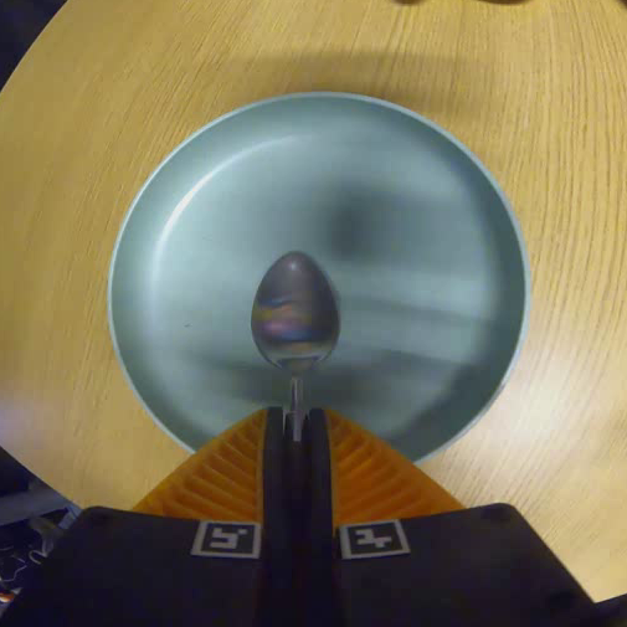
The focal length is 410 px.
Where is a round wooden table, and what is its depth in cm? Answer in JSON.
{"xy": [613, 191], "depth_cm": 16.8}
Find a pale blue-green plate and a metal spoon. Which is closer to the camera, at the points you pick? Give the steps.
Pale blue-green plate: at (193, 204), depth: about 21.5 cm
Metal spoon: at (296, 313), depth: about 14.7 cm
Depths: 14.7 < 21.5
Closer: metal spoon
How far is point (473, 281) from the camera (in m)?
0.174
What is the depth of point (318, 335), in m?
0.147
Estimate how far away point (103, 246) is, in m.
0.243
